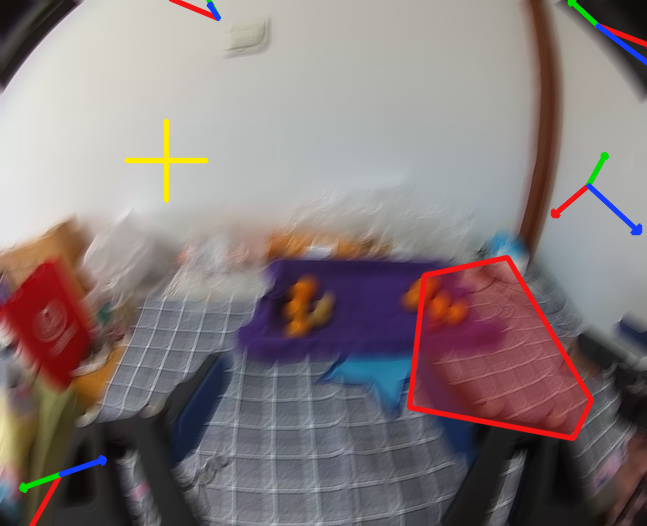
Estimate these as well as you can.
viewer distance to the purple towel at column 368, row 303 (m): 0.426
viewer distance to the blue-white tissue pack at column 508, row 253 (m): 0.505
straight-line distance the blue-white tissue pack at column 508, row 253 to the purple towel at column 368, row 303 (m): 0.391
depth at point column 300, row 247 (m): 0.549
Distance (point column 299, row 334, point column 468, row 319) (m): 0.272
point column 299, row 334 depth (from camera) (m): 0.338
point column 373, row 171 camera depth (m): 0.575
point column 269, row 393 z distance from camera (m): 0.281
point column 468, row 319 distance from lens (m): 0.366
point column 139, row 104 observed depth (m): 0.437
